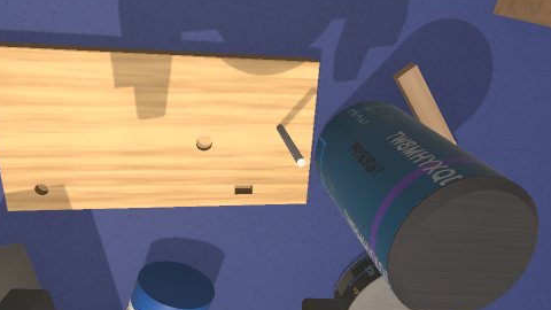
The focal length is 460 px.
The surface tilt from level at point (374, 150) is 90°.
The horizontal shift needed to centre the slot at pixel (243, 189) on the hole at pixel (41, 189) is 10.5 centimeters.
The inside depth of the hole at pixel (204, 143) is 0.4 centimeters.
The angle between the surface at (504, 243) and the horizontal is 0°.
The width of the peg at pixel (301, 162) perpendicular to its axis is 0.4 centimeters.
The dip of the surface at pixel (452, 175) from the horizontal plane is 89°.
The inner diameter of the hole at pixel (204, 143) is 0.9 centimeters.
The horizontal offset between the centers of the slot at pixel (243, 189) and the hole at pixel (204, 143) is 3.6 centimeters.
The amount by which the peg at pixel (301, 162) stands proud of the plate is 5.3 centimeters.
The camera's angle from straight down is 23°.
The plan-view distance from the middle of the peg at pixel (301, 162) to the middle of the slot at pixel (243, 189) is 4.2 centimeters.
